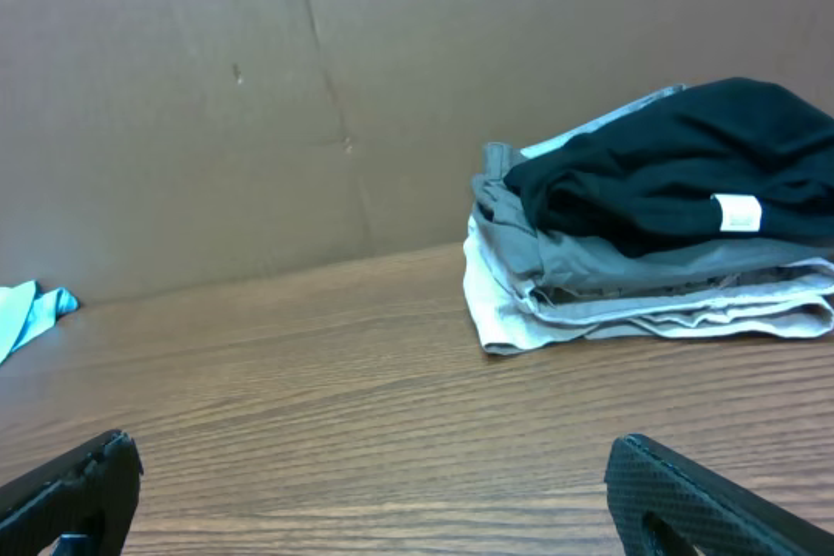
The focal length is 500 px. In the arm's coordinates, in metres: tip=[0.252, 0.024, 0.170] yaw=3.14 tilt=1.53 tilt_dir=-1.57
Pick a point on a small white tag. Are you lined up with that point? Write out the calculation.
Small white tag: pixel (739, 206)
Where the gripper would land, going straight down: below the image
Error right in the image ≈ 0.248 m
Error up in the image ≈ 0.273 m
Image right, in the arm's axes = (cos(yaw), sin(yaw)) = (cos(3.14), sin(3.14)) = (-1.000, 0.002)
Image up, in the arm's axes = (-sin(yaw), cos(yaw)) = (-0.002, -1.000)
Move = error right × image right + error up × image up = 0.248 × (-1.000, 0.002) + 0.273 × (-0.002, -1.000) = (-0.249, -0.273) m
Goal = tip + move = (0.252, 0.024) + (-0.249, -0.273) = (0.003, -0.249) m
Distance to move = √((-0.249)² + (-0.273)²) = 0.369 m
Lined up (within 0.02 m)? 0.369 ≥ 0.02, so no
